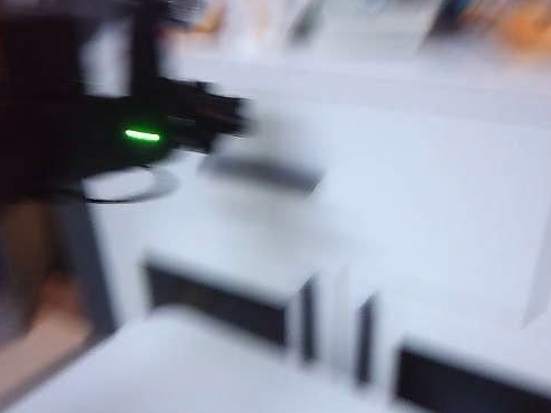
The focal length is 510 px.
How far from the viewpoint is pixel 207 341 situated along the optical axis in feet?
2.13

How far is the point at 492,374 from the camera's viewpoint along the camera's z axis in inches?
20.08

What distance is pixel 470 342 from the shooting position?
510mm

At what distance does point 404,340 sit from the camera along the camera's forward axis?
556 millimetres

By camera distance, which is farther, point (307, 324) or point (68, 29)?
point (307, 324)

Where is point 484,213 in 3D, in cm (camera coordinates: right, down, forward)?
(18.7, 0.6, 44.9)

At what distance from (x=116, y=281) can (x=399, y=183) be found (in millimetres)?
516

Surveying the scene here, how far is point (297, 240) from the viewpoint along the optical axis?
0.58 metres

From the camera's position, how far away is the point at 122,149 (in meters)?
0.38

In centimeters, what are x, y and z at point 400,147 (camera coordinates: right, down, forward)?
(11.5, -5.5, 46.9)

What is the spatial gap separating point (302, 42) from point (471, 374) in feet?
1.38

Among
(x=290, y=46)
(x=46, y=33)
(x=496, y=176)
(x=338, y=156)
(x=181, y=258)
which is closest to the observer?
(x=46, y=33)

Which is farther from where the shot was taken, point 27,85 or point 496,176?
point 496,176

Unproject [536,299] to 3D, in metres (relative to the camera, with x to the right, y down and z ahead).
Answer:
(0.239, 0.085, 0.454)

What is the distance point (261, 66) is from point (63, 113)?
22.8cm

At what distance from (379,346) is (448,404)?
9.8 centimetres

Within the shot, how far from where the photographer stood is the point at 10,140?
33.1 cm

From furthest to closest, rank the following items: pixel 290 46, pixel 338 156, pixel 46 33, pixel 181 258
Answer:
pixel 181 258 > pixel 290 46 > pixel 338 156 > pixel 46 33

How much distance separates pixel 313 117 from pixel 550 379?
34.4 cm

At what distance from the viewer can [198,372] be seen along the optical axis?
0.60 m

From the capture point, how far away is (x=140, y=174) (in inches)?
26.96

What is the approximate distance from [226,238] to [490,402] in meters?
0.36

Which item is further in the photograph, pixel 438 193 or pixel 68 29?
pixel 438 193
